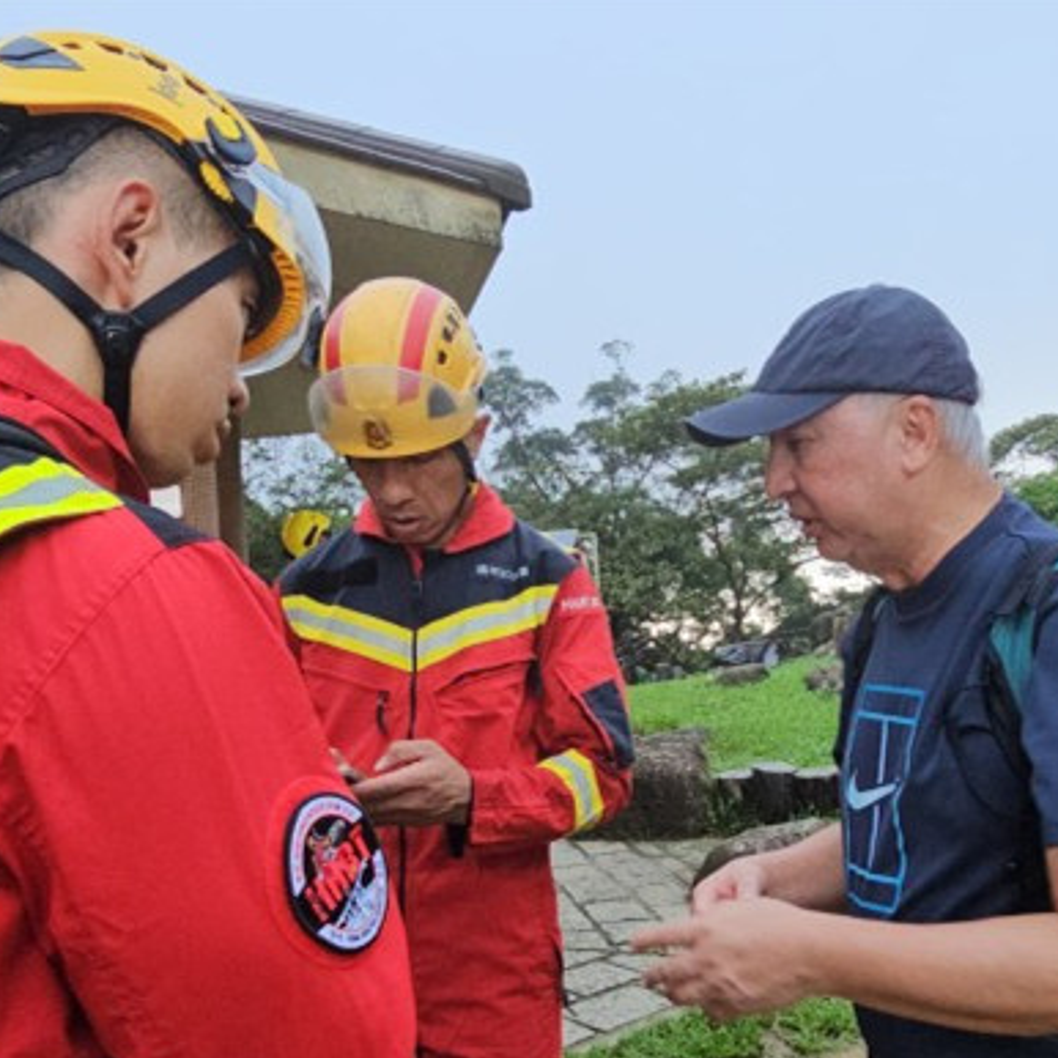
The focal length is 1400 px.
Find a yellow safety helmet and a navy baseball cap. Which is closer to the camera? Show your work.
Yellow safety helmet: pixel (152, 108), depth ≈ 93.4 cm
Navy baseball cap: pixel (848, 363), depth ≈ 125.5 cm
Depths: 93.4 < 125.5
Closer: yellow safety helmet
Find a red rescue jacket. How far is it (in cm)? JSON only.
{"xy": [470, 672], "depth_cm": 174.4}
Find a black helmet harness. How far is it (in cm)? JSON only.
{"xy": [45, 160], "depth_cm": 92.7}
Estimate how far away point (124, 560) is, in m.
0.768
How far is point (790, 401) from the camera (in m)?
1.281
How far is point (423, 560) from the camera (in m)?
1.801
